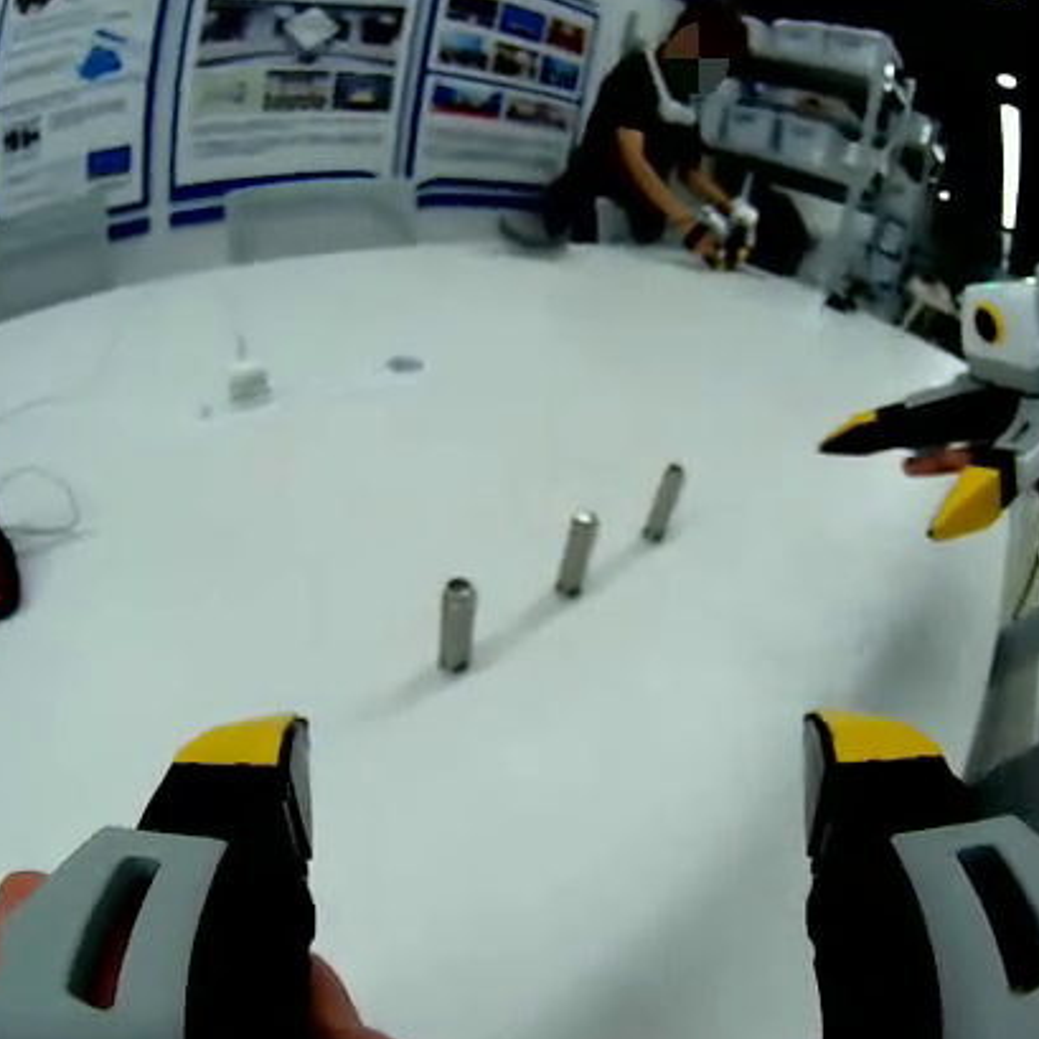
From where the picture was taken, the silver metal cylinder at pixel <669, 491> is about 13.4 inches away.
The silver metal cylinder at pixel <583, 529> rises 2.1 inches from the work surface.
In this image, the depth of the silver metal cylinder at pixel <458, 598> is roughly 8.7 inches.
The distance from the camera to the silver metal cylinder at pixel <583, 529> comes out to 11.1 inches.
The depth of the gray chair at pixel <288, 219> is 34.5 inches.
